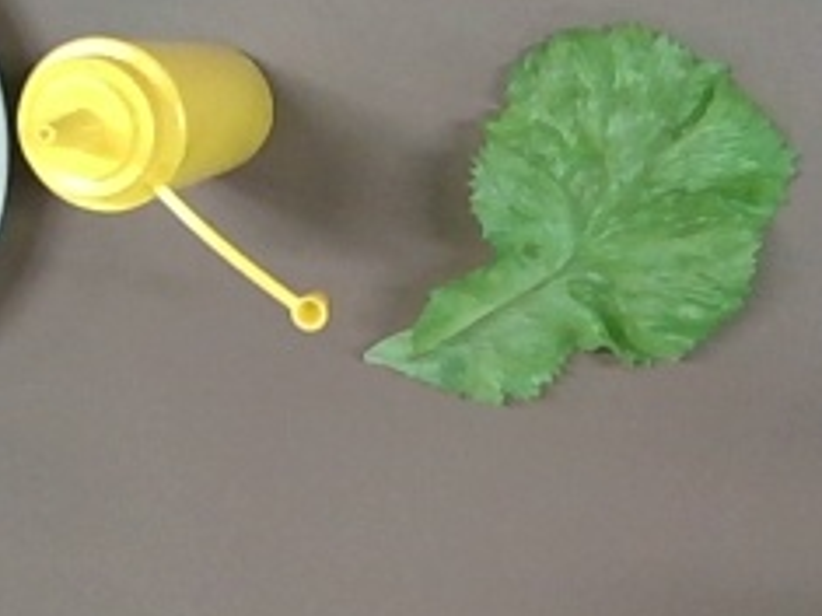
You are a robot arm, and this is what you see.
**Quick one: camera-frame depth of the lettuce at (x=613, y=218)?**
49.9 cm

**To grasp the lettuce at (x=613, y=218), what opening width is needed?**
11.1 cm

